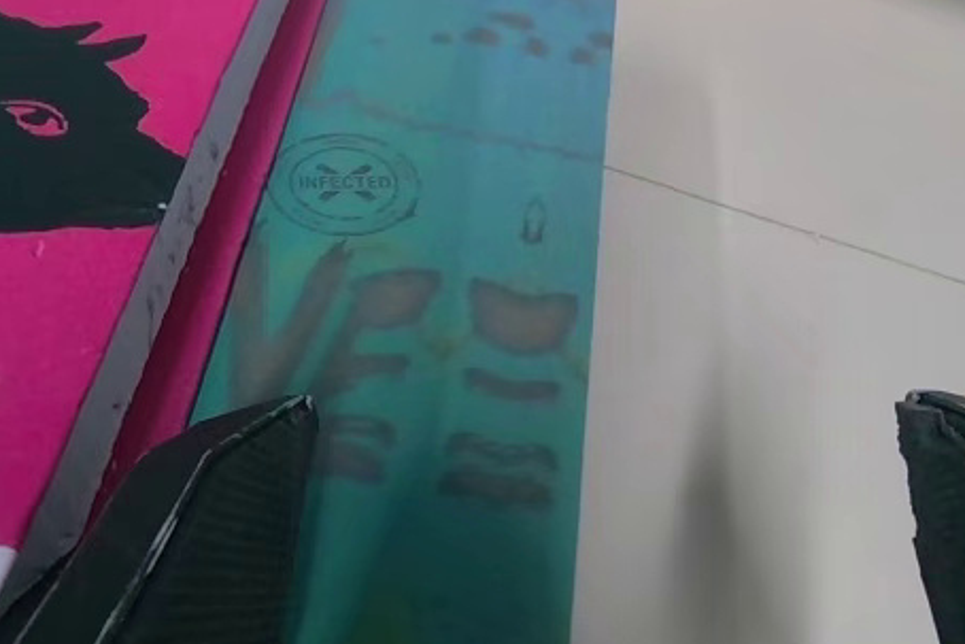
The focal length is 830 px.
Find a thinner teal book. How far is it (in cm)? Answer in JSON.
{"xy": [430, 462], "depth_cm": 11.4}
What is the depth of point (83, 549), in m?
0.067
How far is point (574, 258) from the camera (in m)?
0.142
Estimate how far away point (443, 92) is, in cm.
16.2
